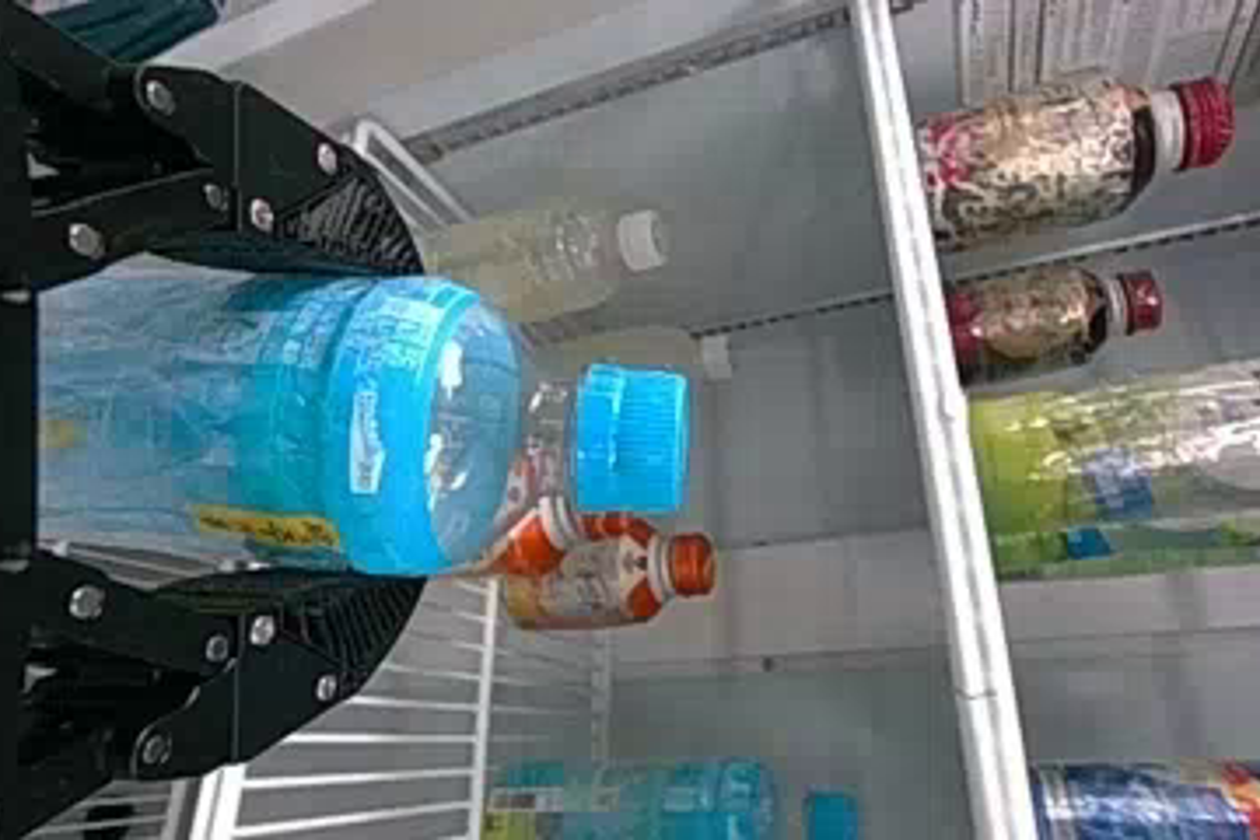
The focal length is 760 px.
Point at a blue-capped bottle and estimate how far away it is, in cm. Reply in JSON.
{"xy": [320, 421], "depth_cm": 14.0}
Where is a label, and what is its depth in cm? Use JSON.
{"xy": [278, 530], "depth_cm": 14.5}
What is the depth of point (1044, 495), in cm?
28.4
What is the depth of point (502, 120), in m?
0.44
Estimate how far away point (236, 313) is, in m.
0.15
